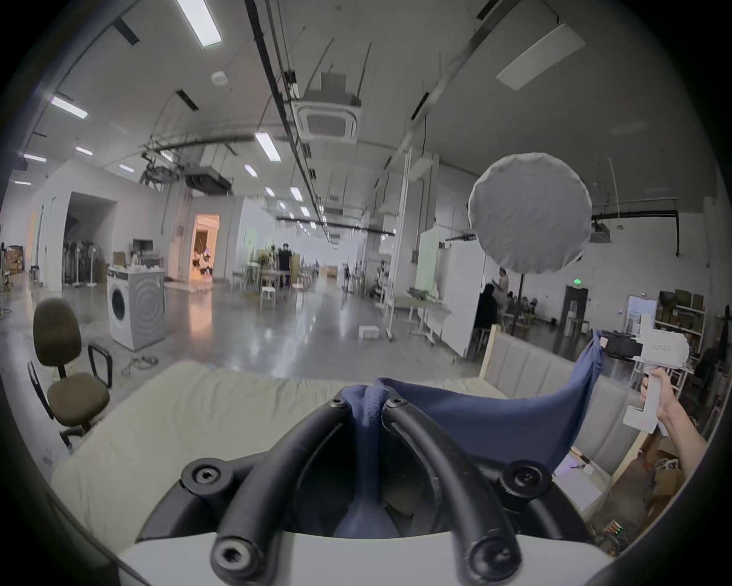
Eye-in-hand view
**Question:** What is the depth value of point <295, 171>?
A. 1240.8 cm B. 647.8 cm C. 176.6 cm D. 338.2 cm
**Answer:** B

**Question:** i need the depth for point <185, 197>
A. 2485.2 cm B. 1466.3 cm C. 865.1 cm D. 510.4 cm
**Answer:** D

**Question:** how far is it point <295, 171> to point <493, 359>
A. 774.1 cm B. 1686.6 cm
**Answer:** A

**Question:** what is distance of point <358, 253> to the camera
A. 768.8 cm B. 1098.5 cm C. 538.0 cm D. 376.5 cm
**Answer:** A

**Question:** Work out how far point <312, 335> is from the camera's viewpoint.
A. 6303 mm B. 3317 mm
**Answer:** B

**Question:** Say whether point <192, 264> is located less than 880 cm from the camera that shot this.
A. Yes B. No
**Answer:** A

